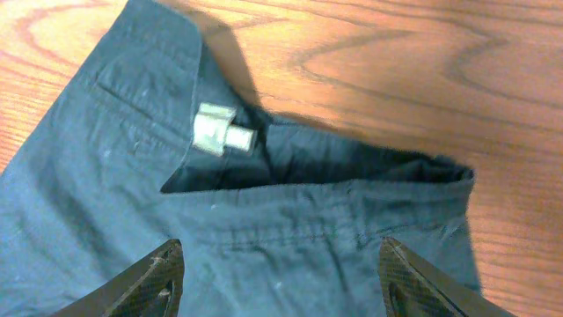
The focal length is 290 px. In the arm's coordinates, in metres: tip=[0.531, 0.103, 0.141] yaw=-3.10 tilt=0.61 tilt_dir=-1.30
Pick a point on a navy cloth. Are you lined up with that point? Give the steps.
Navy cloth: at (280, 214)
Spot straight below the gripper: (307, 229)
Error right in the image ≈ -0.022 m
Error up in the image ≈ 0.012 m
Image right, in the arm's axes = (cos(yaw), sin(yaw)) = (cos(-3.10), sin(-3.10)) = (-0.999, -0.042)
Image up, in the arm's axes = (-sin(yaw), cos(yaw)) = (0.042, -0.999)
Move = error right × image right + error up × image up = -0.022 × (-0.999, -0.042) + 0.012 × (0.042, -0.999) = (0.022, -0.011) m
Goal = tip + move = (0.531, 0.103) + (0.022, -0.011) = (0.553, 0.092) m
Length of the move = √(0.022² + (-0.011)²) = 0.025 m
Lined up (within 0.02 m)? 0.025 ≥ 0.02, so no
